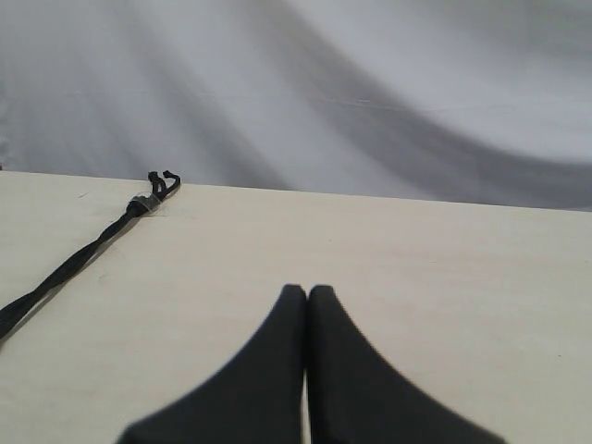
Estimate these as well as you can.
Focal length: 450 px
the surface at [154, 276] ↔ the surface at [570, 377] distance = 405mm
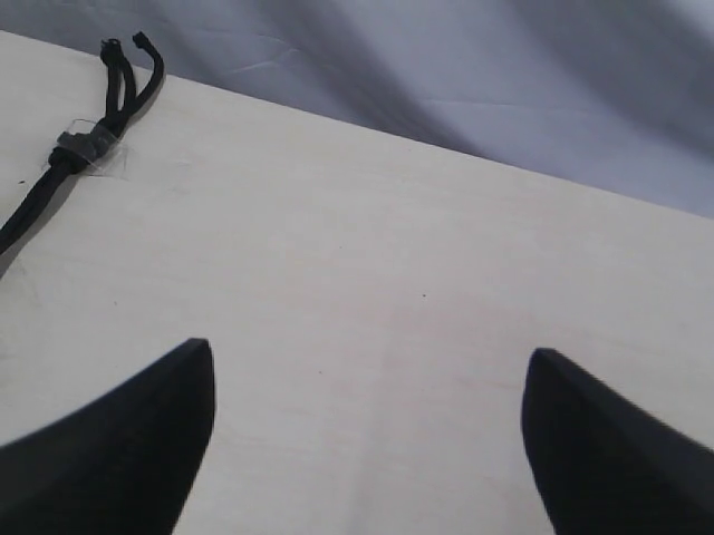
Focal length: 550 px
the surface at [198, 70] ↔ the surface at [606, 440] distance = 805mm
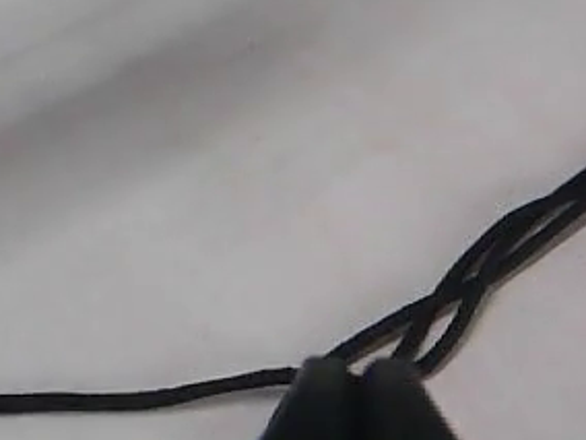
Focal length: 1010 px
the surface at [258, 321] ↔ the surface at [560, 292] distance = 132mm
